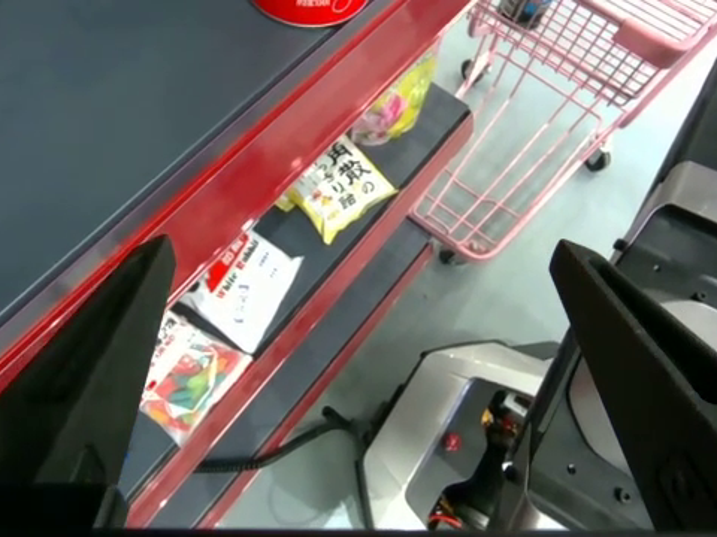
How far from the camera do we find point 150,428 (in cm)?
53.7

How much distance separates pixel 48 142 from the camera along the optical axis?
0.20 m

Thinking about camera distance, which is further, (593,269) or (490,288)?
(490,288)

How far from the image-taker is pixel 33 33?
22.0 centimetres

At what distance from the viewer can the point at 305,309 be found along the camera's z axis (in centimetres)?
63.2

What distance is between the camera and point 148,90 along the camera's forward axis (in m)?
0.21

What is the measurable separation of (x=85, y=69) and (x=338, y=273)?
467 mm

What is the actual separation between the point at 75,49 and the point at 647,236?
1.333 feet

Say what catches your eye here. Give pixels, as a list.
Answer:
- pink wire cart (554, 105)

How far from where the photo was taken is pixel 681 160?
419 millimetres

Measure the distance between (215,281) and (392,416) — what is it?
0.46 m

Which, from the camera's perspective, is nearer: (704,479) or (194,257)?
(704,479)

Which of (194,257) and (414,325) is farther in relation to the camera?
(414,325)

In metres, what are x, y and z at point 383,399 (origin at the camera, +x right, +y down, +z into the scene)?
(0.053, 0.295, 1.098)

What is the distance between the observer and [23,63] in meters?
0.21

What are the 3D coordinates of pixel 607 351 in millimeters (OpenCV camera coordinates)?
(54, 18, 110)

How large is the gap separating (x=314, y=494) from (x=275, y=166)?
36.31 inches

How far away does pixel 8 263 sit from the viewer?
0.18 metres
